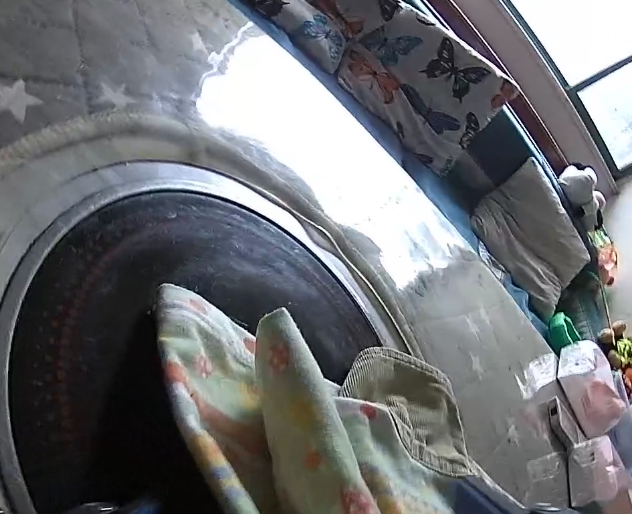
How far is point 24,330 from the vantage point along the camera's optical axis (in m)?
0.146

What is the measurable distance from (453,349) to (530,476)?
5.65 inches

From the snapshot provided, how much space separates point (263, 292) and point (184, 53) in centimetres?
17.8

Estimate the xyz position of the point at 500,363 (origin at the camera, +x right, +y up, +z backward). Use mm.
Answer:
(176, -96, -442)

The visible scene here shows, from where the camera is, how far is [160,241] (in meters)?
0.213

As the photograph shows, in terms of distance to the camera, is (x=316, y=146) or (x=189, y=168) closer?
(x=189, y=168)

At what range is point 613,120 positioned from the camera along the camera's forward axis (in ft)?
8.171

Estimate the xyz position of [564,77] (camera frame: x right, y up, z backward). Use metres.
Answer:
(1.352, 1.068, -2.422)

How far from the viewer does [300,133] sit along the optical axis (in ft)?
1.210

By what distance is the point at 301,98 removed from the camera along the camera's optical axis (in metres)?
0.405

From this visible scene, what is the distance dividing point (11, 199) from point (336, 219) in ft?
0.705

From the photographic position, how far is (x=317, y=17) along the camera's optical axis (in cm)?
147.7

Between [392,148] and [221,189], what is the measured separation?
139.7 centimetres

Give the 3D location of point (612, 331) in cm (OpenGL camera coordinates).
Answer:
(129.5, -26.9, -188.9)

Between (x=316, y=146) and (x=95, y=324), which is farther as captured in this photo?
(x=316, y=146)

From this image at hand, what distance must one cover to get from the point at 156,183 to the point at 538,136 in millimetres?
2275

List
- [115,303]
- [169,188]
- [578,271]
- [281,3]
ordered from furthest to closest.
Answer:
[578,271] → [281,3] → [169,188] → [115,303]

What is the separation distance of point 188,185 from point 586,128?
2.808 metres

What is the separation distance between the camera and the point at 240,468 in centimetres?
15.1

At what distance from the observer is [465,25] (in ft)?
6.642

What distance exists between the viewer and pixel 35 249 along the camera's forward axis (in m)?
0.164

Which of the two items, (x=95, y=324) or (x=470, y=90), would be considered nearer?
(x=95, y=324)

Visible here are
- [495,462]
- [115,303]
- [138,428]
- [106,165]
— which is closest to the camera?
[138,428]
